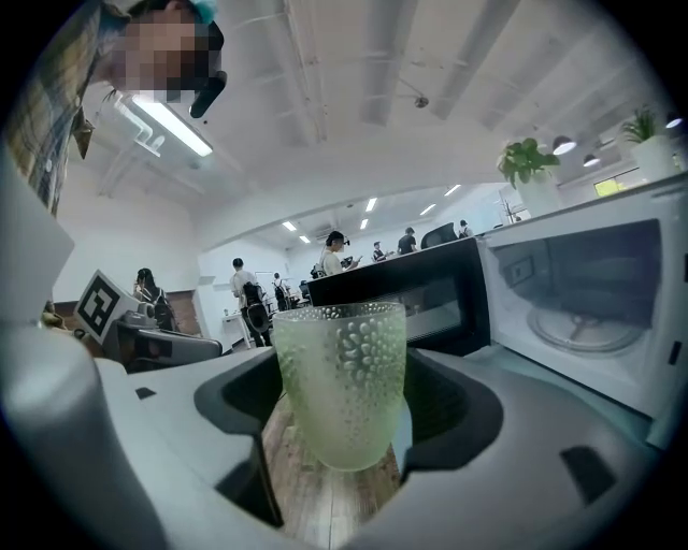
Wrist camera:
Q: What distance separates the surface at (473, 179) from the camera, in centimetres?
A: Estimated at 261.8 cm.
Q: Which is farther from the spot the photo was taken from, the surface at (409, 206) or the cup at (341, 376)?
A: the surface at (409, 206)
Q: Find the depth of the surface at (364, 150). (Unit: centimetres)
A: Roughly 253.3 cm from the viewpoint.
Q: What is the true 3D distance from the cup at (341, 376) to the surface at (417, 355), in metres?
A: About 0.040 m apart.
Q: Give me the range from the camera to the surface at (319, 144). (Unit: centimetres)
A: Looks like 249.1 cm.
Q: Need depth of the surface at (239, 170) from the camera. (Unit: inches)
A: Roughly 90.0 in from the viewpoint.
